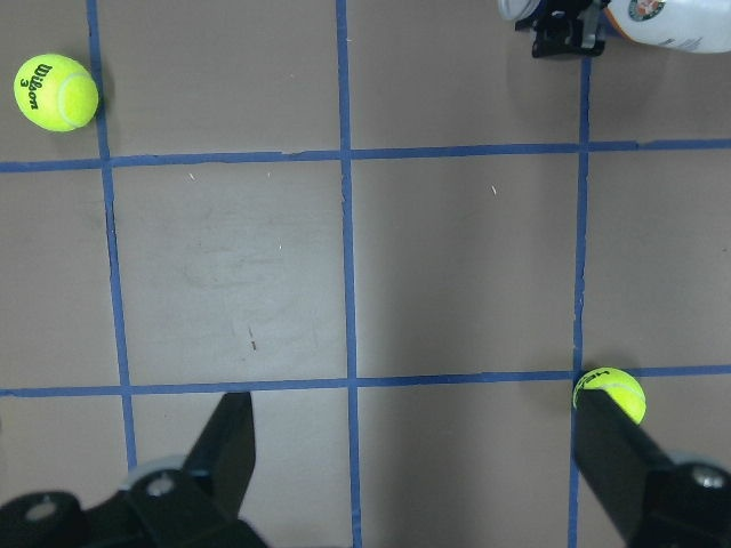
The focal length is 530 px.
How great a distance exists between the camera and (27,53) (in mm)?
514

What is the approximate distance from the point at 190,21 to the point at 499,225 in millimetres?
363

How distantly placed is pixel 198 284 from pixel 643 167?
0.468m

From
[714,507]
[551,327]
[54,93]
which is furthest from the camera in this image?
[551,327]

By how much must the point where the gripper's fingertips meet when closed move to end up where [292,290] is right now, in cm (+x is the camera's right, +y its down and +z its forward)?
(-9.6, -1.9, 39.1)

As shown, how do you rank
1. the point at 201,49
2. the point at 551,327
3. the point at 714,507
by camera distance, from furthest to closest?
1. the point at 551,327
2. the point at 201,49
3. the point at 714,507

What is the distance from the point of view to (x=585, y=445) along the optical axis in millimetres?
136

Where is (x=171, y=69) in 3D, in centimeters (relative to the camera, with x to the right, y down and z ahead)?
(-19.7, -19.7, 51.9)

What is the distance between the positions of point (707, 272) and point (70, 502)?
0.611 metres

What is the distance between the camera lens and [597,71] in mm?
526

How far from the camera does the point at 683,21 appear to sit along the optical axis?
0.425m

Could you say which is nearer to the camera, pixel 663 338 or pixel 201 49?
pixel 201 49

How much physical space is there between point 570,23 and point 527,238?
0.201 m

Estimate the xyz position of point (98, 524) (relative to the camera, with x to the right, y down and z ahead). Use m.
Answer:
(-0.050, 0.046, 0.096)

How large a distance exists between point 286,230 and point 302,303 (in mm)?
77

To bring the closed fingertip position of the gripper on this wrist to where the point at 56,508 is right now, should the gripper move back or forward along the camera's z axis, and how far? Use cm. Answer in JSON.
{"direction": "back", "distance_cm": 6.7}

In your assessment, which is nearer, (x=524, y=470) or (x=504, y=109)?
(x=504, y=109)

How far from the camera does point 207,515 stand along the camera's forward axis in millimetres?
87

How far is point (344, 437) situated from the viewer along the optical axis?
1.880 feet

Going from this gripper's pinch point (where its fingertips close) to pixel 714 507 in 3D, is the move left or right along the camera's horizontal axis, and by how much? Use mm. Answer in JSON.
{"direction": "right", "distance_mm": 46}

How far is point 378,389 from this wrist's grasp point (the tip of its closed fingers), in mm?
416

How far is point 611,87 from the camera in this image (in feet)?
1.733

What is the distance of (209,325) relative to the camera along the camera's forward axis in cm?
55.4

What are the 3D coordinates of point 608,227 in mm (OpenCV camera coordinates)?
(239, -45, 547)

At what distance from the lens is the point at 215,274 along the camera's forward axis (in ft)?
1.796

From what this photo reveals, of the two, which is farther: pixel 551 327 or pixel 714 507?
pixel 551 327

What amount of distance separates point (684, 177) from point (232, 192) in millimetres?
458
